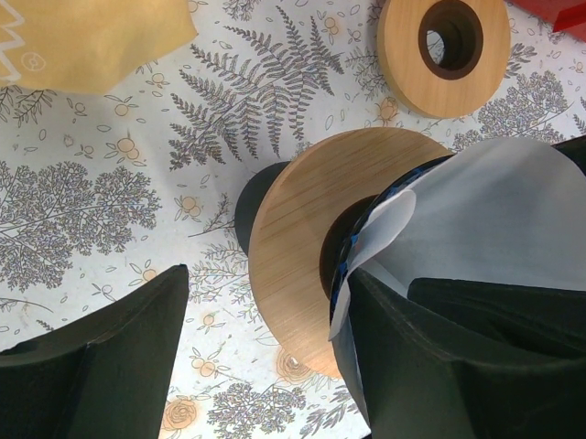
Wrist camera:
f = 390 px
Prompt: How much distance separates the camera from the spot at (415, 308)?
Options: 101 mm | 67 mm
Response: 101 mm

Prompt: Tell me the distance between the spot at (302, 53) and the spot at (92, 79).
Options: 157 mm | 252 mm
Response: 157 mm

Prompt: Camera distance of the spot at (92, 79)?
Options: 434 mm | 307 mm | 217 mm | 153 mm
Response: 217 mm

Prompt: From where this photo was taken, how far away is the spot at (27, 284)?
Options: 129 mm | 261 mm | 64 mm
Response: 261 mm

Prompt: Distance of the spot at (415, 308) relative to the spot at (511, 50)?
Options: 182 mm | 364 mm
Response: 364 mm

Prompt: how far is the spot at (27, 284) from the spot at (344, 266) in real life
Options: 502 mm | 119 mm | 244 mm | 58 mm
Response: 244 mm

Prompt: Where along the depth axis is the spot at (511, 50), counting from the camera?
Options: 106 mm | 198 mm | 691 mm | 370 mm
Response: 370 mm

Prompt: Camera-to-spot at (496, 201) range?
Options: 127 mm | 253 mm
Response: 127 mm

